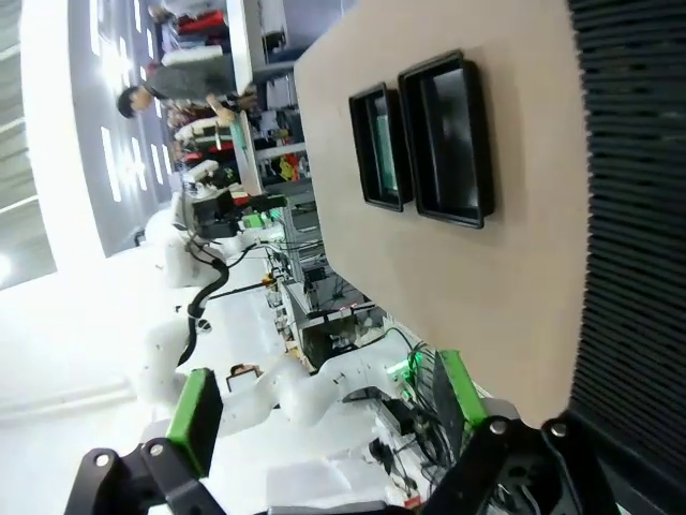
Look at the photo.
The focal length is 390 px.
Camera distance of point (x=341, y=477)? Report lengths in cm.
119.3
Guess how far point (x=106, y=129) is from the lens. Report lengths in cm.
409.4
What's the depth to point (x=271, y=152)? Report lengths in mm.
2427
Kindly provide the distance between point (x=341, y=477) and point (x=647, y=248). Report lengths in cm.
124.8
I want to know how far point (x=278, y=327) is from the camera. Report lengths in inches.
110.0
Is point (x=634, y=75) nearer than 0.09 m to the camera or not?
no
